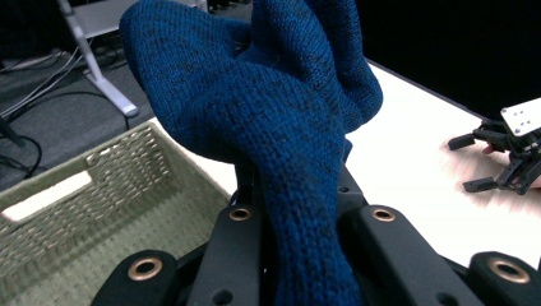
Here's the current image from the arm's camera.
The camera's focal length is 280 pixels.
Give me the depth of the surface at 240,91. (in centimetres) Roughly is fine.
About 8 centimetres.
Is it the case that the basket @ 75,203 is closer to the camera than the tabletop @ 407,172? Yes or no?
Yes.
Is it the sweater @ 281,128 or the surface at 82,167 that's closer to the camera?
Should be the sweater @ 281,128.
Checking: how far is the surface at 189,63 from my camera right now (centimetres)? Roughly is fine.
The depth is 10 centimetres.
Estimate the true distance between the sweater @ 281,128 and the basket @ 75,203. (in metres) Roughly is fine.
Looks like 0.35 metres.
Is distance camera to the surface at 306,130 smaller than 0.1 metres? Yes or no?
Yes.
